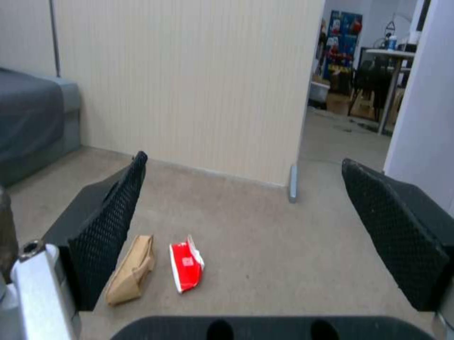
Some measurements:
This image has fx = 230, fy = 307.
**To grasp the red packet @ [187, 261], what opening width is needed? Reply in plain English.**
A gripper closing on the red packet @ [187, 261] needs an opening of about 3.6 inches.

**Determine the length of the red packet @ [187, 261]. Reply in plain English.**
In real life, the red packet @ [187, 261] is about 5.8 inches long.

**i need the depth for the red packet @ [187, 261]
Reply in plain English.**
From where the picture was taken, the red packet @ [187, 261] is about 28.4 inches away.

